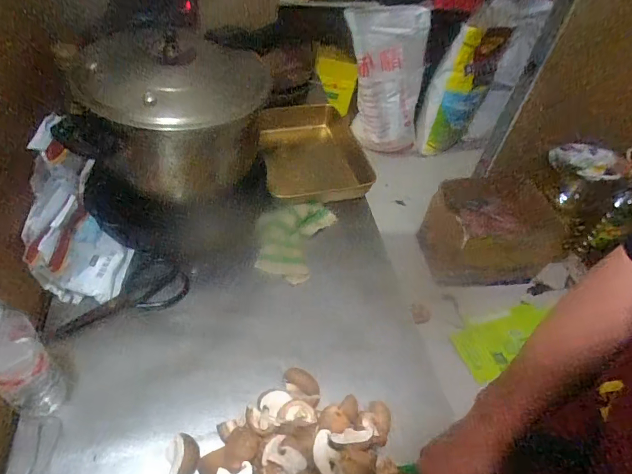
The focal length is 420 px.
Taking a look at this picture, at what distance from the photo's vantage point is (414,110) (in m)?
2.383

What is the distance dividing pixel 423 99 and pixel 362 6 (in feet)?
1.940

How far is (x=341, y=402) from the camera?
0.630 m

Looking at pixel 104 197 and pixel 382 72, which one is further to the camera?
pixel 382 72

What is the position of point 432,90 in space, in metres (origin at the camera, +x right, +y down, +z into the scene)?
(0.601, -0.758, 2.200)

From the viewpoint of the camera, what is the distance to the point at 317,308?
0.758 meters

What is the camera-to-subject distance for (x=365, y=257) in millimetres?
868

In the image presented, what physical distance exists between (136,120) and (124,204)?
0.195 metres

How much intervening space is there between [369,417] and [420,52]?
206.4cm

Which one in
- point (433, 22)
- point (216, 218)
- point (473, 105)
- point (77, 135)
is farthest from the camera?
point (473, 105)

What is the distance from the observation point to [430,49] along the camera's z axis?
2.226 m

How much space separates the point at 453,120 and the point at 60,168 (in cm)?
219.6

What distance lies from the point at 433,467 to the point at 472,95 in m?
2.253

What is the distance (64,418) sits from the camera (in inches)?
22.10

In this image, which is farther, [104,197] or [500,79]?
[500,79]

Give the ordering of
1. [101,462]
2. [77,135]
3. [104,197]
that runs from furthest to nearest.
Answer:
[104,197], [77,135], [101,462]

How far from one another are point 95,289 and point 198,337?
7.53 inches

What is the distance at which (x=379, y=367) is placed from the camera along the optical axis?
27.23 inches

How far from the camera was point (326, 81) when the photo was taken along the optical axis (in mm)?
2339

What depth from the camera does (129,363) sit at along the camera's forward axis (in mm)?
638

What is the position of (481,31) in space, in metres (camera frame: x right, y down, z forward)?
(0.771, -0.963, 1.999)

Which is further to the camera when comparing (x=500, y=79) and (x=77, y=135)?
(x=500, y=79)

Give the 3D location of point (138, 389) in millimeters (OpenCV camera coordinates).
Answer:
(-264, 228, 609)
